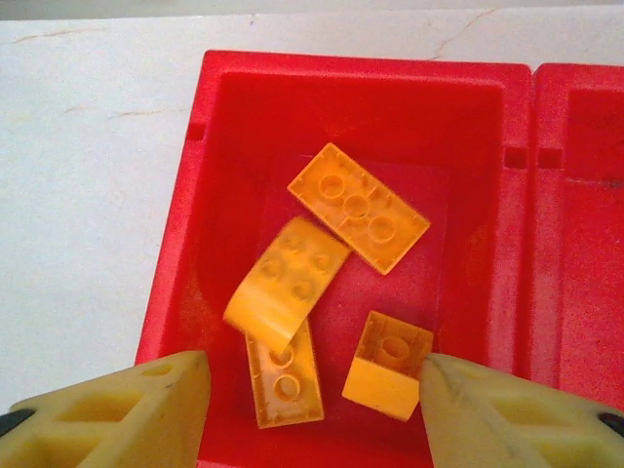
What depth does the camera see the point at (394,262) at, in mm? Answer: It's roughly 165mm from the lens.
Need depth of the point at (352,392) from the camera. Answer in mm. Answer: Somewhere near 163mm.
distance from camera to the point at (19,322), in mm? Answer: Its depth is about 223mm.
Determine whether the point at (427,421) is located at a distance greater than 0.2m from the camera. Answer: No
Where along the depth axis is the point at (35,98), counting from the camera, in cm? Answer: Estimated at 25.2cm.
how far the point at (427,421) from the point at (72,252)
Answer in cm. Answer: Around 22.1cm, point to point.
